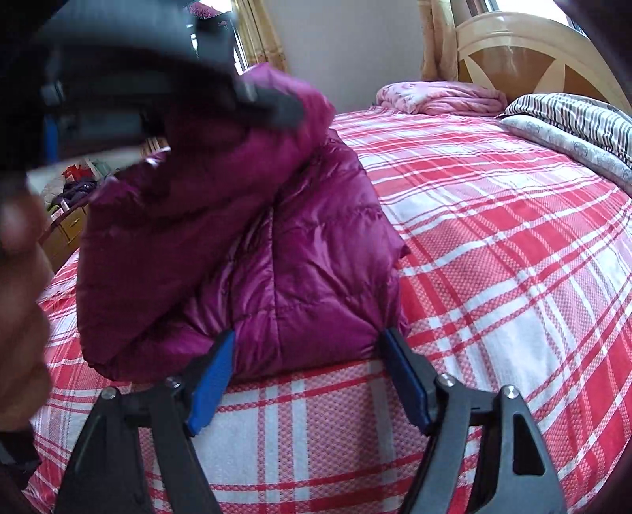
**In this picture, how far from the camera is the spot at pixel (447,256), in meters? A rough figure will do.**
About 0.14 m from the camera.

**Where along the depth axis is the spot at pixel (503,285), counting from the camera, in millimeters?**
The depth is 110 mm.

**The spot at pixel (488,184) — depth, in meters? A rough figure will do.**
Approximately 0.21 m.

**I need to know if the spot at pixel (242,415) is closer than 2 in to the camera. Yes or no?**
no

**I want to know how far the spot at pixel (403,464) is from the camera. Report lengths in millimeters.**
It's about 68 mm away.

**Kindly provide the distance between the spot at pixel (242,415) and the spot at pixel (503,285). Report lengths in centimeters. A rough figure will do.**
Approximately 16 cm.

